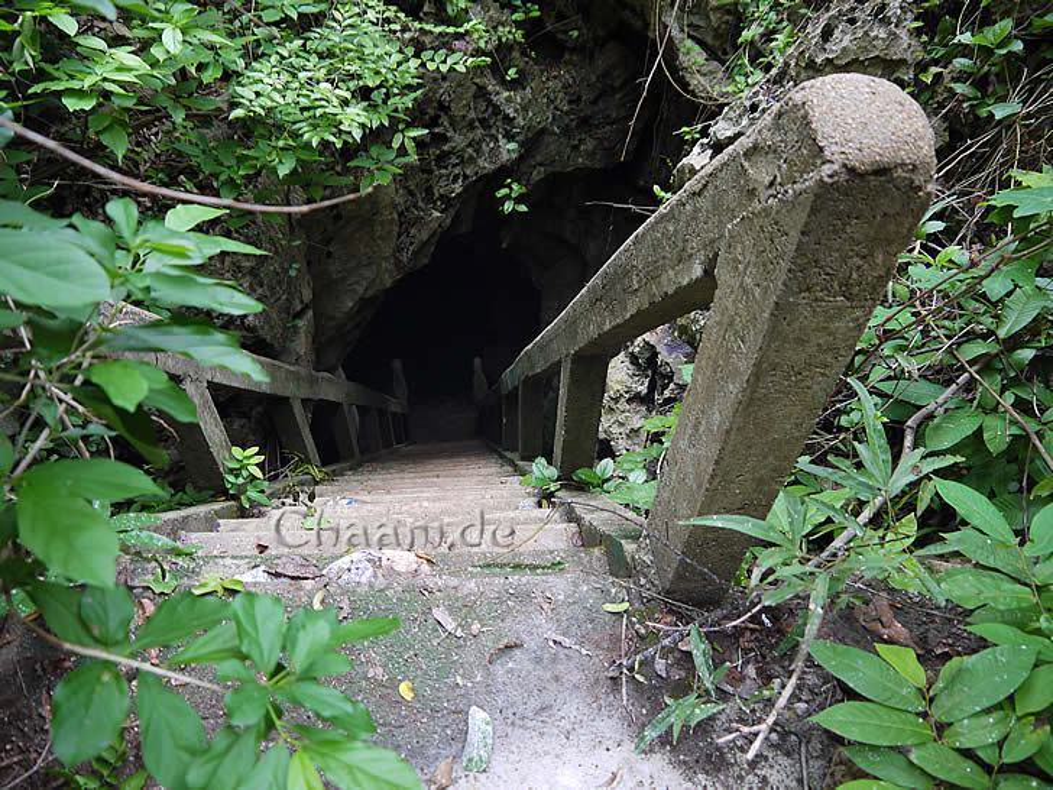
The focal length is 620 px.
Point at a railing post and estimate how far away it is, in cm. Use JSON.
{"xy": [787, 308], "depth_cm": 78.6}
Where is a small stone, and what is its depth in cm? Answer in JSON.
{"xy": [478, 741], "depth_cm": 89.4}
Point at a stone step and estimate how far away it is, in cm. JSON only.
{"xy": [388, 540], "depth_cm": 165.6}
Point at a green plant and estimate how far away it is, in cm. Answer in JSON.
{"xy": [692, 701], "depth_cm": 88.9}
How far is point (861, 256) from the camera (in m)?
0.75
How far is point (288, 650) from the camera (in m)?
0.58
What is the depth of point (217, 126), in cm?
239.7
